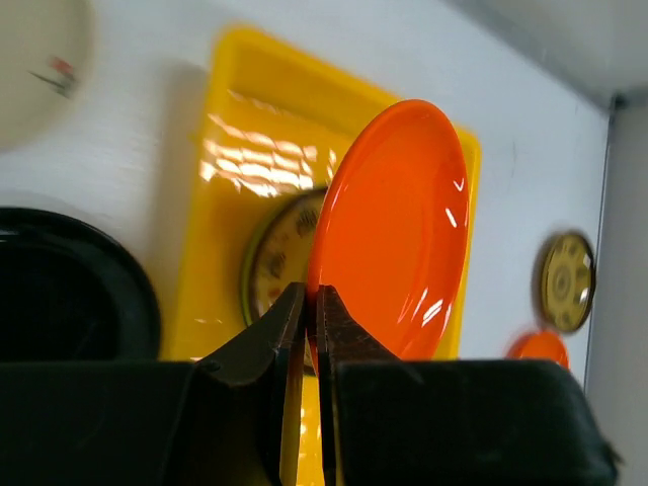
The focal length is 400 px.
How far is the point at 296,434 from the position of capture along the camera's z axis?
10.3cm

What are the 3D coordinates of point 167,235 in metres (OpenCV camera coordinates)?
(-0.107, -0.009, 0.265)

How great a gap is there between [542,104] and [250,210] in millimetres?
443

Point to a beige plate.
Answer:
(30, 52)

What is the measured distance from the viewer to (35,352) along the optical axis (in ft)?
0.729

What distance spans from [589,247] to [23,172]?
0.679 m

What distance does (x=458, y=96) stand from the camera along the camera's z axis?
426 millimetres

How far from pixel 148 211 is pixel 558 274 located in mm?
541

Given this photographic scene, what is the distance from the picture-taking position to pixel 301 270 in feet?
1.004

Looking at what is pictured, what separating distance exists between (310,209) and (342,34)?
0.526 ft

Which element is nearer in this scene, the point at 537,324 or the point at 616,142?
the point at 537,324

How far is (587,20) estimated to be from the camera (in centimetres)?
47.1

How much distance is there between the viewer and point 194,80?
10.65 inches

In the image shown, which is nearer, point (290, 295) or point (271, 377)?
point (271, 377)

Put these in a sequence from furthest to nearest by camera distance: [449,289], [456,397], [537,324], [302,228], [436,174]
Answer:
[537,324] > [302,228] > [449,289] > [436,174] > [456,397]

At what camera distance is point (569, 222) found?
579 mm

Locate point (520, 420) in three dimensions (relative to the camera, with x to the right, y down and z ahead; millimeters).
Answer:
(15, 14, 31)

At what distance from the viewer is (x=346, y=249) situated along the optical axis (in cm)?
16.4
